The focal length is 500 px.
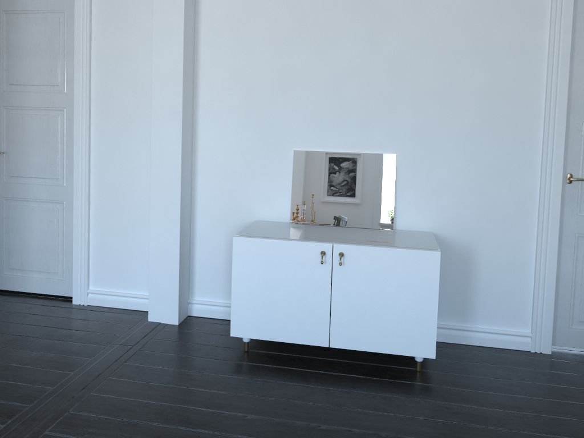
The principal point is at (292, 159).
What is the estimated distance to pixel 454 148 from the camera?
328 centimetres

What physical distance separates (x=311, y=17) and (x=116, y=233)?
2124mm

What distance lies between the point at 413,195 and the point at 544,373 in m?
1.28

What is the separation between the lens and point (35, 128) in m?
3.90

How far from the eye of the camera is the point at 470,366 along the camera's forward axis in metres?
3.00

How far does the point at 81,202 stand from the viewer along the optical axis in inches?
148

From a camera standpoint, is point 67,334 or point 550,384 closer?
point 550,384

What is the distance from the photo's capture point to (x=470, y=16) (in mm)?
3222

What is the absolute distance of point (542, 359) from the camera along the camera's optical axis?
3.13m

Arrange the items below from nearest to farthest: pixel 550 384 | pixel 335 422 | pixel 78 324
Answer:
pixel 335 422
pixel 550 384
pixel 78 324

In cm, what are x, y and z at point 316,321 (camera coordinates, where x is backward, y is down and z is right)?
(-294, 95, 15)

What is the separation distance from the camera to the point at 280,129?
349 cm

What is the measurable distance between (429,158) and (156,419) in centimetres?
219

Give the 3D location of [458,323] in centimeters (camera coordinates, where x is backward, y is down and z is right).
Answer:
(-334, 109, 111)

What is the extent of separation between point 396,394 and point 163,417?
1.19 meters

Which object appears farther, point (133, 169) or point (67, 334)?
point (133, 169)

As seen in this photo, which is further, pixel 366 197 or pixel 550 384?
pixel 366 197

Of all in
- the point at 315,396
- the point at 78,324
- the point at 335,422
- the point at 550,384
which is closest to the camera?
the point at 335,422

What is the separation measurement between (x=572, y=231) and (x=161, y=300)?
2.78 meters

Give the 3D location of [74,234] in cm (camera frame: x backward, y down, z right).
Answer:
(-379, 57, -164)

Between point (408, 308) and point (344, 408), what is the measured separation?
650 millimetres

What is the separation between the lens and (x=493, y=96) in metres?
3.22

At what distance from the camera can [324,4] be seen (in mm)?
3388
